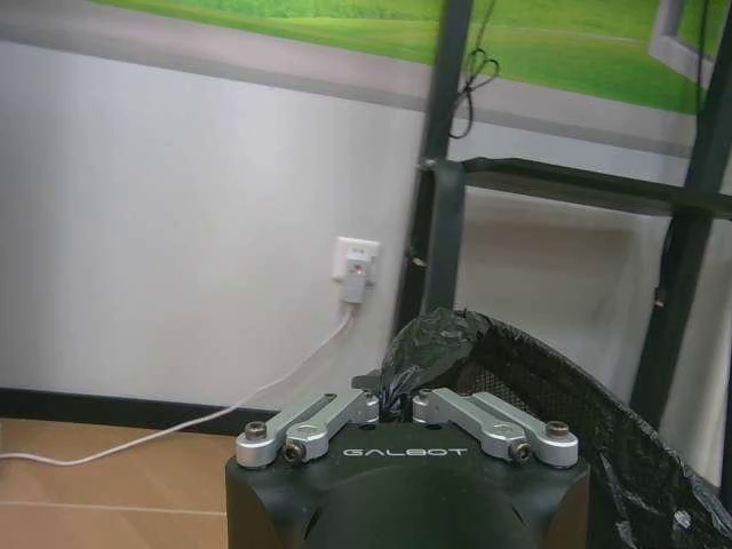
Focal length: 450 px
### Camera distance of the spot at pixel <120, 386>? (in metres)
I'd say 0.895 m.

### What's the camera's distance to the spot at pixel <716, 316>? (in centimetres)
87.0 cm, roughly.

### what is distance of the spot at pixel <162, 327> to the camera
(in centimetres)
That's 88.3 cm.

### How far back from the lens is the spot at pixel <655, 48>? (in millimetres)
Roughly 884 mm from the viewpoint.

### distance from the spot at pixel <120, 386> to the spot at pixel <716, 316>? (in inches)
approx 46.6 in

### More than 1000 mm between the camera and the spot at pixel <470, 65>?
nope

